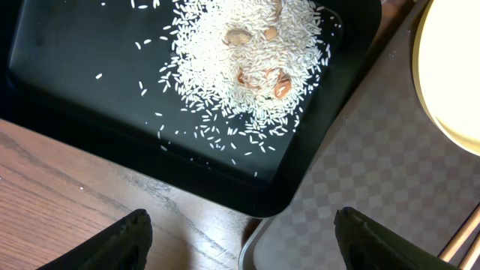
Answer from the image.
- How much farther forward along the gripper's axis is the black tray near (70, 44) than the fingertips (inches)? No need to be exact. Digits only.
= 6
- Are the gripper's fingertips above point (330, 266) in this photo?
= yes
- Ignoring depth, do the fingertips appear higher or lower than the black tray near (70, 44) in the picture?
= lower
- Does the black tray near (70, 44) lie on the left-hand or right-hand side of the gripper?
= left
